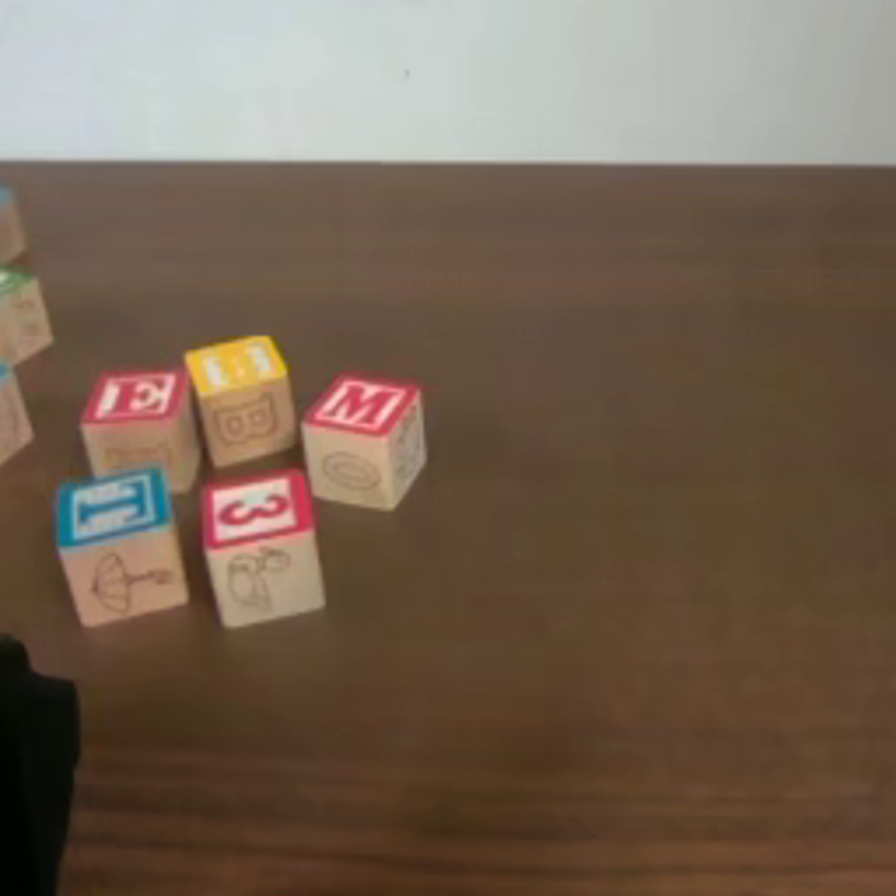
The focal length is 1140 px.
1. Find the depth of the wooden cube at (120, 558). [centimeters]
32.3cm
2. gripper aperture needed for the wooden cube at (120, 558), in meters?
0.032m
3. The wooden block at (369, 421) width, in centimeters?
3.7cm
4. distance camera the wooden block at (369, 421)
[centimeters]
36.7cm
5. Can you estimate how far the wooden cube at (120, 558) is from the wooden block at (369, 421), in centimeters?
8.4cm
